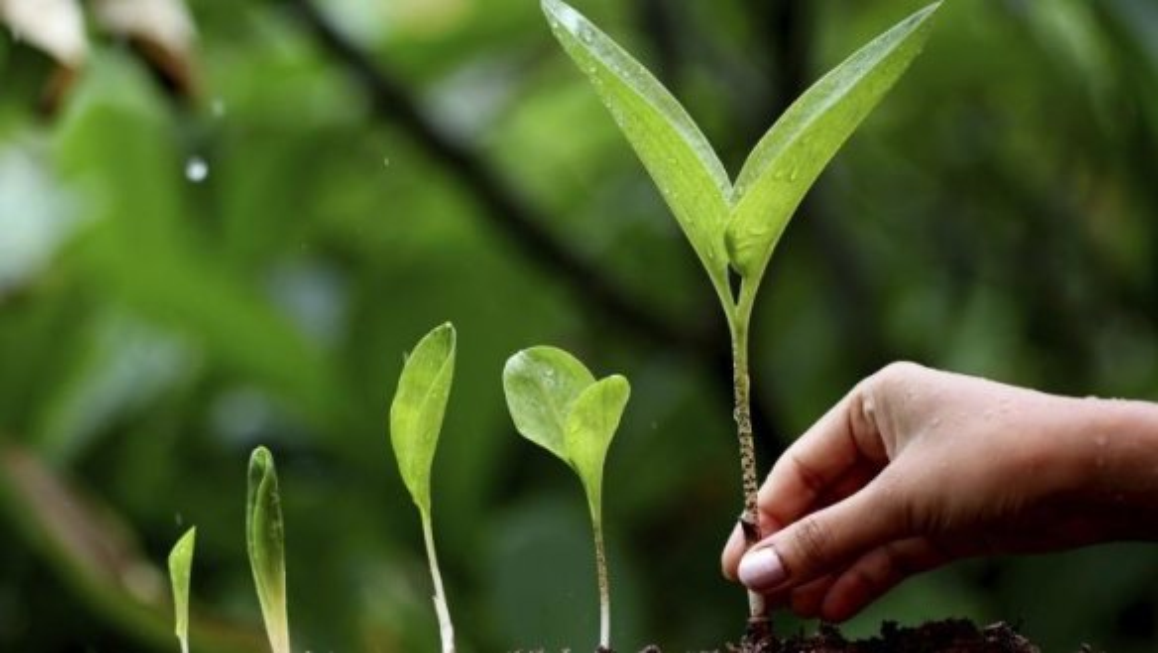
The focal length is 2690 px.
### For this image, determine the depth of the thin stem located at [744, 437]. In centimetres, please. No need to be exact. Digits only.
73

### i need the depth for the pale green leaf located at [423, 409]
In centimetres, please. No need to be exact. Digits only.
75

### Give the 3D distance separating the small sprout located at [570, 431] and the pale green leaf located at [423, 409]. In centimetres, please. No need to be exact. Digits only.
4

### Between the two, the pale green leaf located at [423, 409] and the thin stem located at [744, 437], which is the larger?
thin stem

